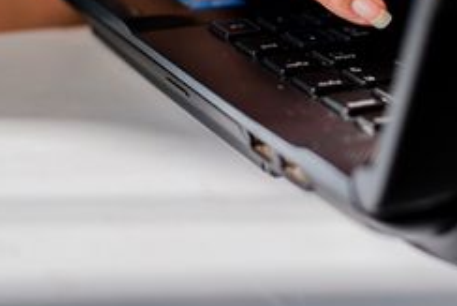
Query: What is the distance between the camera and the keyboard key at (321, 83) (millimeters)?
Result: 884 mm, roughly.
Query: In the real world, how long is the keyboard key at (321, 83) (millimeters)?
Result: Around 27 mm long.
